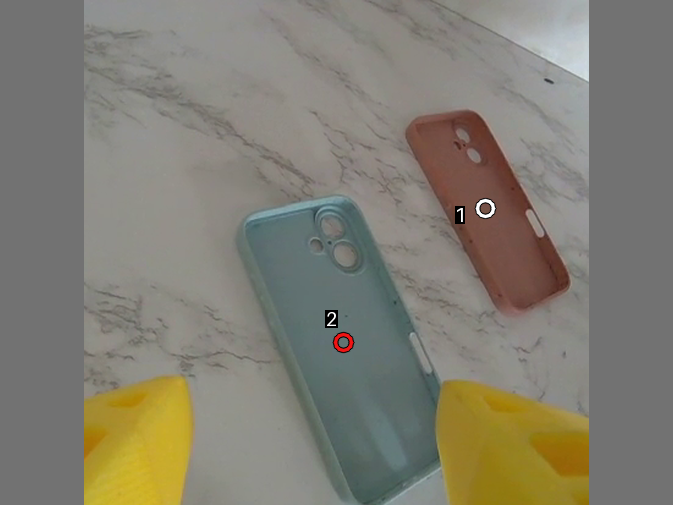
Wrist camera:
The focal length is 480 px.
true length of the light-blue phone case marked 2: 0.153 m
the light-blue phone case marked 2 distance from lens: 0.243 m
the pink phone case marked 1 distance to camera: 0.335 m
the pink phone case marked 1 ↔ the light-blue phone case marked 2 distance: 0.160 m
